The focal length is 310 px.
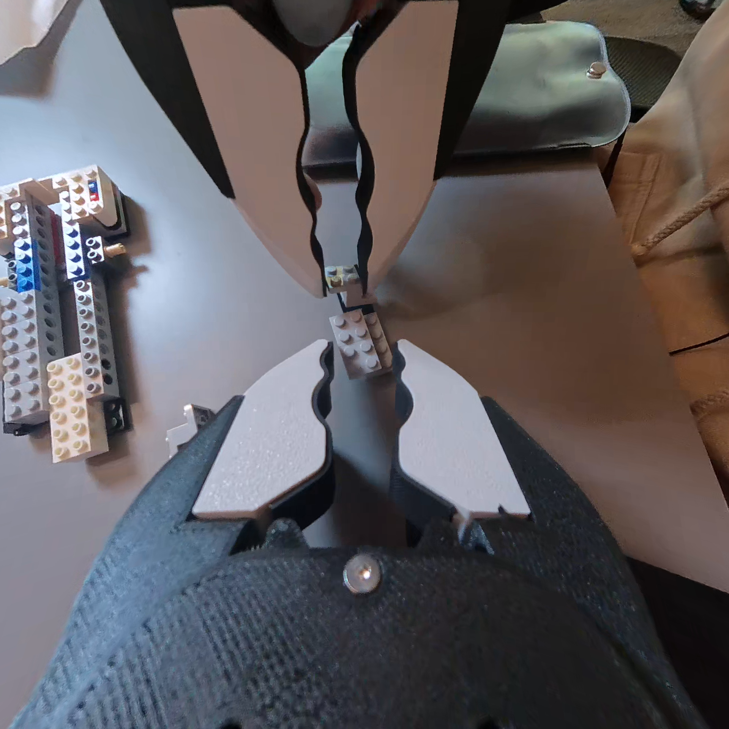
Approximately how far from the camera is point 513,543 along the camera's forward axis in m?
0.058

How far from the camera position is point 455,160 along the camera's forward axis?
7.59 inches

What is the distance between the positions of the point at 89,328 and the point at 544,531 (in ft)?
0.646

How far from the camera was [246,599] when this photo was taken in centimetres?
4.7

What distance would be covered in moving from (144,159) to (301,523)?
243 millimetres

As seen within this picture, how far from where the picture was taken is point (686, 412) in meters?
0.148

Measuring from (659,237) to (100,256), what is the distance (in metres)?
0.306

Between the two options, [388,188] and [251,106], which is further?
[388,188]

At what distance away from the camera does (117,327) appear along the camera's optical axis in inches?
6.46

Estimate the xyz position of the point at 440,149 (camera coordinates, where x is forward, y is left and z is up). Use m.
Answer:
(0.098, -0.024, 0.069)

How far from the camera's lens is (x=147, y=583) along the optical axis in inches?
2.04

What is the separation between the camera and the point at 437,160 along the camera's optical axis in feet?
0.329

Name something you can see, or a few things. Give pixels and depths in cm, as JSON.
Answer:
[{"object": "black padded chair seat", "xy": [644, 74], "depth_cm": 31.7}, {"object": "small grey brick assembly", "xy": [357, 343], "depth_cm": 14.4}, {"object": "plate", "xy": [342, 276], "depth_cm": 14.5}, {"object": "grey table", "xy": [221, 300], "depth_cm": 16.8}]

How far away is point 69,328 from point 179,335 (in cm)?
6.0

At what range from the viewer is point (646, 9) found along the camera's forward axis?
4.517 feet

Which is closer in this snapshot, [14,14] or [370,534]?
[370,534]

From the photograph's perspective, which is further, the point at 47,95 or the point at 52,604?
the point at 47,95

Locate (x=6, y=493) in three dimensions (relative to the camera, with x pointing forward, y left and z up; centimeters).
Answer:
(14.1, 16.5, -6.0)
